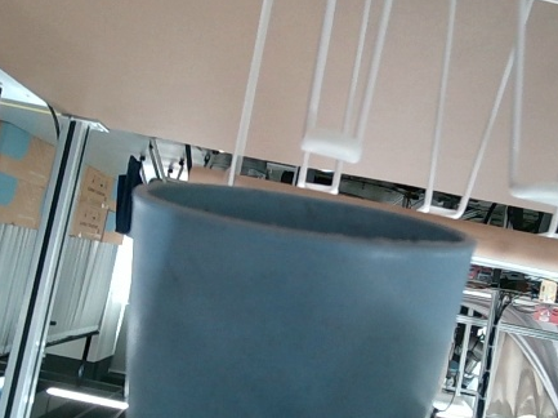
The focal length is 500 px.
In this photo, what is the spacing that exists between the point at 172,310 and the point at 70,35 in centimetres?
53.2

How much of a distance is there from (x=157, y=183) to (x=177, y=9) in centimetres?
36.1

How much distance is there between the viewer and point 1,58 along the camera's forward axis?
669 mm

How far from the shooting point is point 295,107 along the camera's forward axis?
612mm

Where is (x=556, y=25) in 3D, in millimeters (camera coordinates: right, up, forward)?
(189, 125, 334)

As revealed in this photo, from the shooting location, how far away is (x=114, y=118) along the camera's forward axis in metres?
0.842

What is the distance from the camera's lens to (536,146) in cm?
56.2

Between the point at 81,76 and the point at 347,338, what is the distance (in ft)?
2.197

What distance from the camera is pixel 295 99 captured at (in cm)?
58.7

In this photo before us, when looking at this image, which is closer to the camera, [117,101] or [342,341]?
[342,341]

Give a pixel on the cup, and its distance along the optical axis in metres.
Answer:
[295, 363], 0.082 metres

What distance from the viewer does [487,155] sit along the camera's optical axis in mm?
629

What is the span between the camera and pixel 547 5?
0.317 metres

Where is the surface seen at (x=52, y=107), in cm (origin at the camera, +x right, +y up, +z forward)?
(-37.7, 16.8, 86.5)

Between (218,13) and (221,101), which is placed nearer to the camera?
(218,13)

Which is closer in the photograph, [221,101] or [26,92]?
[221,101]

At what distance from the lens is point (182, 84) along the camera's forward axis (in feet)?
2.018

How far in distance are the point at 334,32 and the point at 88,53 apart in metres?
0.311
